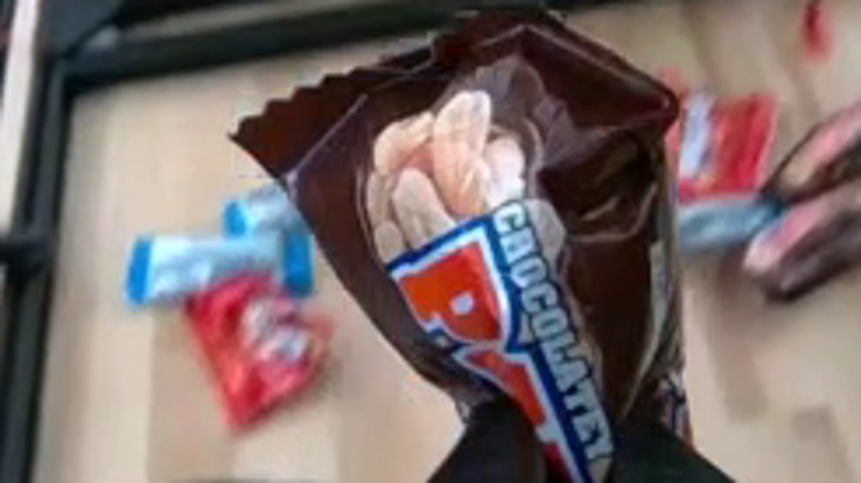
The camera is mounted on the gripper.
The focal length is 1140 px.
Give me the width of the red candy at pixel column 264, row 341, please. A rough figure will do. about 53 mm
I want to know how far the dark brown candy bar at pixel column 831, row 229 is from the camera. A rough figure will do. about 538 mm
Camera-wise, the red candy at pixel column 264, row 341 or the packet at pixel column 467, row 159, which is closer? the packet
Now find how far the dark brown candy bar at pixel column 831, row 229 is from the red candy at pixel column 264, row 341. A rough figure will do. about 273 mm
